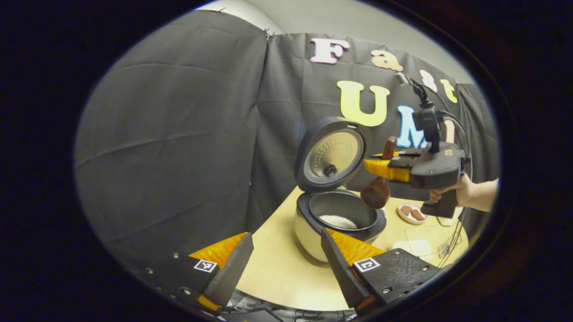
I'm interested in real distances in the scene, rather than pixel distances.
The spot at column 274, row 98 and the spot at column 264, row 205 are 906 mm apart.
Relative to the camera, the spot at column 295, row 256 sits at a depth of 361 mm.
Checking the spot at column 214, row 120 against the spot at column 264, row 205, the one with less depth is the spot at column 214, row 120.
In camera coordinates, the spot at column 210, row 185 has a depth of 677 mm.
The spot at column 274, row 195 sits 1061 mm from the camera.
